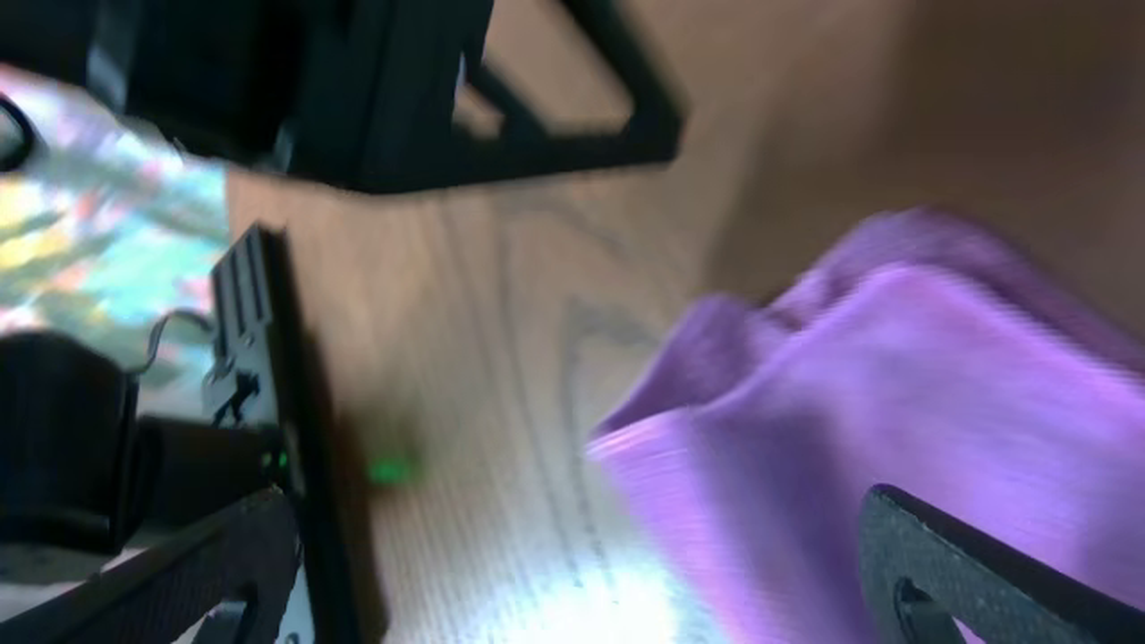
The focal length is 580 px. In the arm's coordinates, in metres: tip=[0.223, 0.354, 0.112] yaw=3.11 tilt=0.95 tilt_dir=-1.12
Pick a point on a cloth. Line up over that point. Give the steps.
Cloth: pixel (924, 376)
Going straight down, the gripper lands at: (729, 540)
Error right in the image ~ 0.054 m
Error up in the image ~ 0.042 m
Image right, in the arm's axes = (cos(yaw), sin(yaw)) = (cos(3.11), sin(3.11)) = (-1.000, 0.032)
Image up, in the arm's axes = (-sin(yaw), cos(yaw)) = (-0.032, -1.000)
Move = error right * image right + error up * image up = 0.054 * (-1.000, 0.032) + 0.042 * (-0.032, -1.000) = (-0.055, -0.040) m
New position = tip + move = (0.223, 0.354) + (-0.055, -0.040) = (0.168, 0.314) m
Length of the move = sqrt((-0.055)**2 + (-0.040)**2) = 0.068 m
Lined up to begin with (within 0.02 m)? 0.068 >= 0.02, so no
